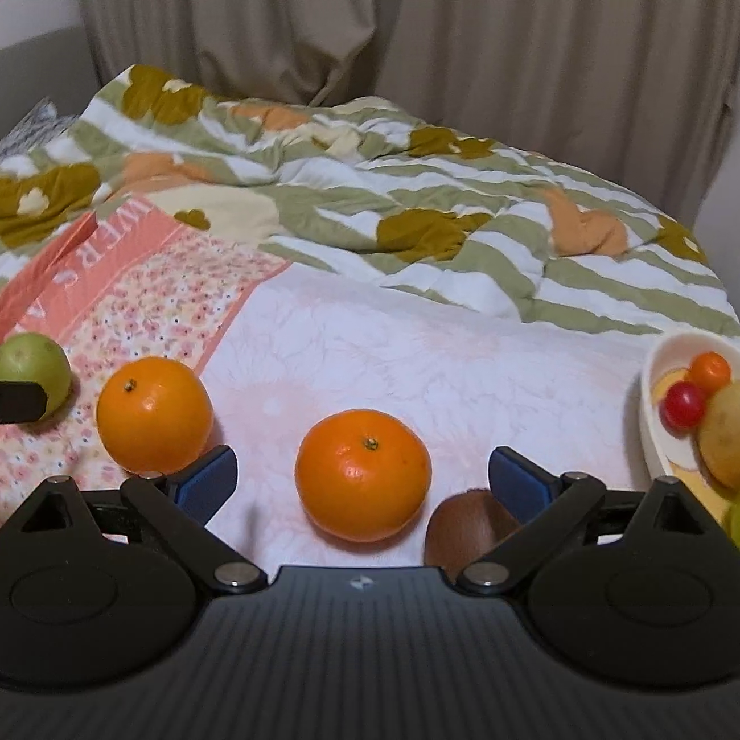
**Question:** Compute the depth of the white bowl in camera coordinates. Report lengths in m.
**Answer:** 0.208 m

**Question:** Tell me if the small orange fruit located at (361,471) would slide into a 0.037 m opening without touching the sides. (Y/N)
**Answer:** N

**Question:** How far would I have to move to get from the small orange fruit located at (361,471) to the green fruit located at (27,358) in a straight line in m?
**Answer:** 0.187 m

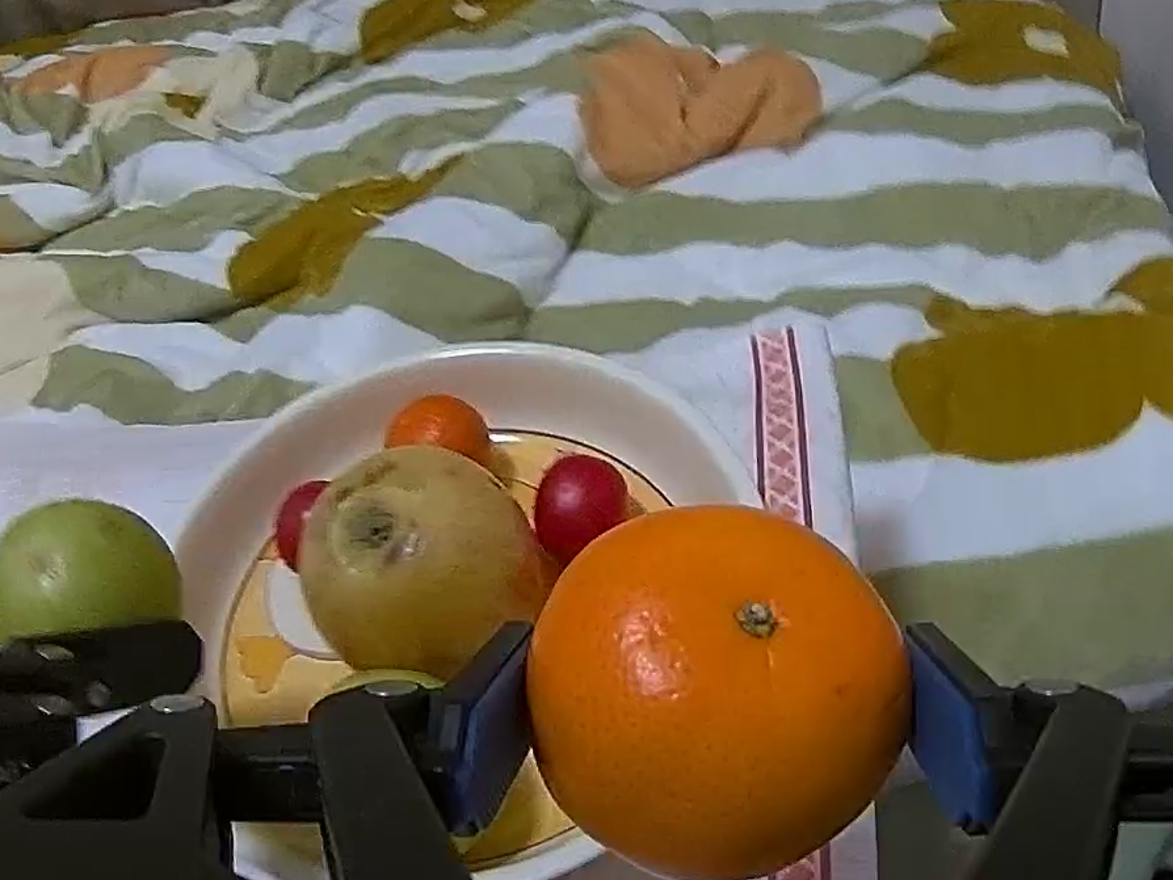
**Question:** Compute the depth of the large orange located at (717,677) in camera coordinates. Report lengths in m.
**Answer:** 0.113 m

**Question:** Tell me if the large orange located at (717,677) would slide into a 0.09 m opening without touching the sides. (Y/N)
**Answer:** Y

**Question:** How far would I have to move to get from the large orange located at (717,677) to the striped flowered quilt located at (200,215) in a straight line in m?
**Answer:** 0.846 m

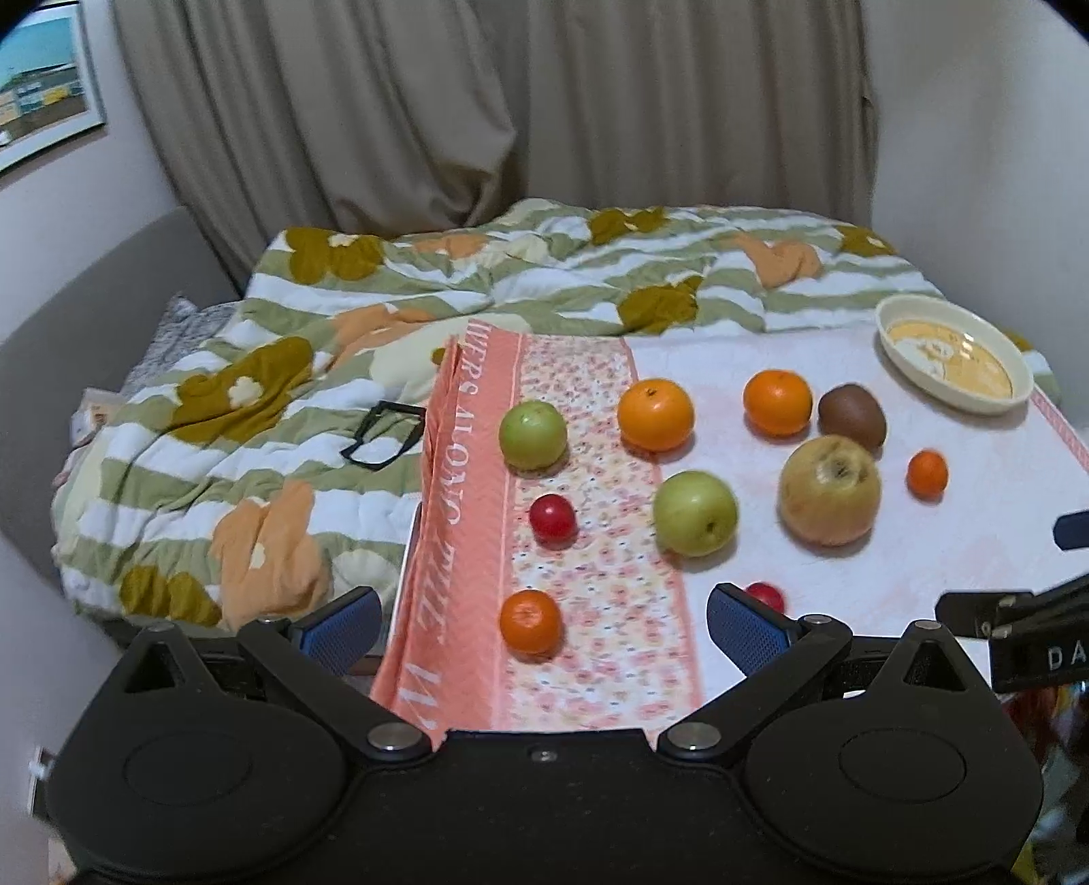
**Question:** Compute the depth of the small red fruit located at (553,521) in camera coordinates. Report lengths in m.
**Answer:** 0.331 m

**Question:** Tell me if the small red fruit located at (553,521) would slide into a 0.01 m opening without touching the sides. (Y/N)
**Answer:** N

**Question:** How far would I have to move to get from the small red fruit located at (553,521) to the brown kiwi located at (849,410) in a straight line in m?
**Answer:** 0.243 m

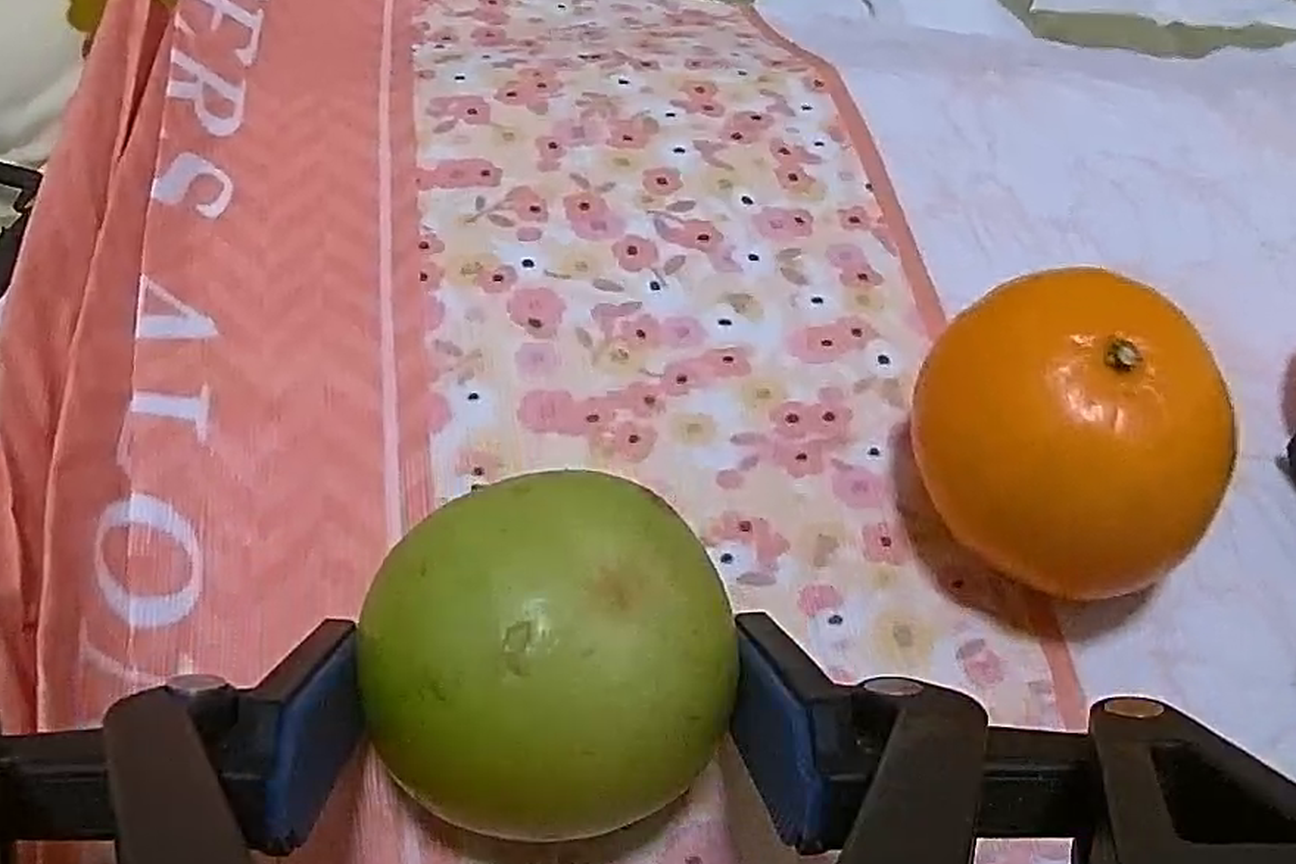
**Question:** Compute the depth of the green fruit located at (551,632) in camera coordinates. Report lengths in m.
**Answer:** 0.122 m

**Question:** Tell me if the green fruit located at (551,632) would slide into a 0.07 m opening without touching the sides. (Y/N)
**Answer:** Y

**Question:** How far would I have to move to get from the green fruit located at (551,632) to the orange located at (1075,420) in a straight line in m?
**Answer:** 0.091 m

